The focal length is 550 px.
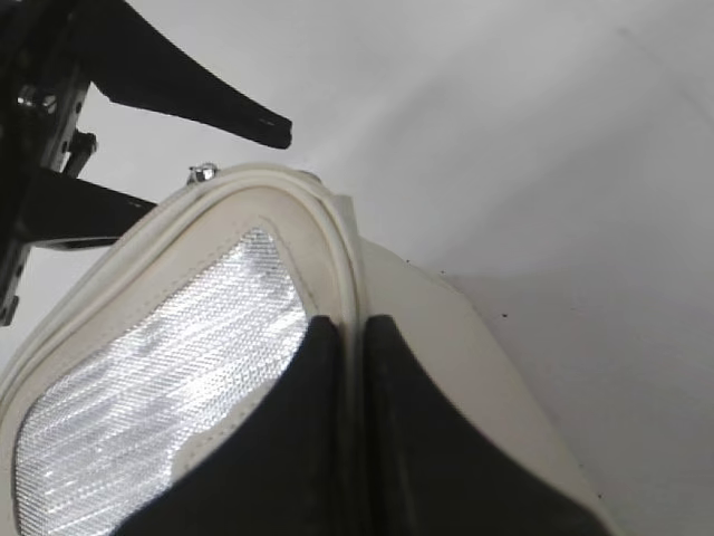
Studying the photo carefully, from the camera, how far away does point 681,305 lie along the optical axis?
195mm

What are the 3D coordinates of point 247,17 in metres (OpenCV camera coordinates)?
(-0.075, -0.154, 0.369)

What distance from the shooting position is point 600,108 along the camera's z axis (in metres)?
0.23

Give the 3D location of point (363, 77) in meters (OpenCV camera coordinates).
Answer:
(0.002, -0.094, 0.303)

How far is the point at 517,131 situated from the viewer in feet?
0.81

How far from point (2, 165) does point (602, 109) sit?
0.22m

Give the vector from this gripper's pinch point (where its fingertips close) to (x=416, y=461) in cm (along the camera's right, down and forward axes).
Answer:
(0.8, 0.1, -5.3)

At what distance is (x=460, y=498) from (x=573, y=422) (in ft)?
0.53

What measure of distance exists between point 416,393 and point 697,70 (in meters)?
0.20

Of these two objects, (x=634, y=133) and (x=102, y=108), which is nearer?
(x=634, y=133)

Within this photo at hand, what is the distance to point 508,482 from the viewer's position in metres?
0.06

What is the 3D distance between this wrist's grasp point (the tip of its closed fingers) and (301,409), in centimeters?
4.0

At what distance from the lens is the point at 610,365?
20.1cm

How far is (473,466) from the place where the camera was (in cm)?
6.8

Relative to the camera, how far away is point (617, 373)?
199 millimetres

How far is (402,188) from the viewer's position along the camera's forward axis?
0.881 ft

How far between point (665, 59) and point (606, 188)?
58mm

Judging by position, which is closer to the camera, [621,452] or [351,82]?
[621,452]

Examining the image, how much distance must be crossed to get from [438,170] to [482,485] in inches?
8.25

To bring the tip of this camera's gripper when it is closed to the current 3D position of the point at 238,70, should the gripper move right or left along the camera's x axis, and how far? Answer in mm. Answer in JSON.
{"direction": "left", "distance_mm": 78}

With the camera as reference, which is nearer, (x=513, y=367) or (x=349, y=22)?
(x=513, y=367)

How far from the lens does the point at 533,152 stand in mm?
240

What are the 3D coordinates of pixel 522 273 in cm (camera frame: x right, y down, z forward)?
(6.7, 1.0, 22.7)

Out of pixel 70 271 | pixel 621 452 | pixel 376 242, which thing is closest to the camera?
pixel 621 452

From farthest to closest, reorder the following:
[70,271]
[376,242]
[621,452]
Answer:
[70,271], [376,242], [621,452]

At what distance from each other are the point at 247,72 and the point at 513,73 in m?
0.18

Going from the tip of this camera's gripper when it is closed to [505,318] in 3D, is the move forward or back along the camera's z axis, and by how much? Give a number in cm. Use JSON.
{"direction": "forward", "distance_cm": 10.4}
